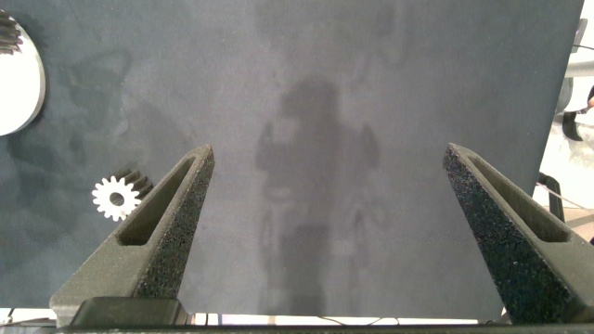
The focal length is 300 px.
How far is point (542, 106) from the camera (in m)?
0.318
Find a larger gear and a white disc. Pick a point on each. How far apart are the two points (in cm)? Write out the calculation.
Larger gear: pixel (117, 197), depth ≈ 32.4 cm
White disc: pixel (17, 83), depth ≈ 30.4 cm
Offset in the image plane ≈ 14.7 cm
Depth offset = 32.4 - 30.4 = 2.0 cm
Distance = √(offset in the image plane² + depth offset²) = √(14.7² + 2.0²) = 14.8 cm
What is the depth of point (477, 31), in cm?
29.9
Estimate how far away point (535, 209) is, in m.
0.088
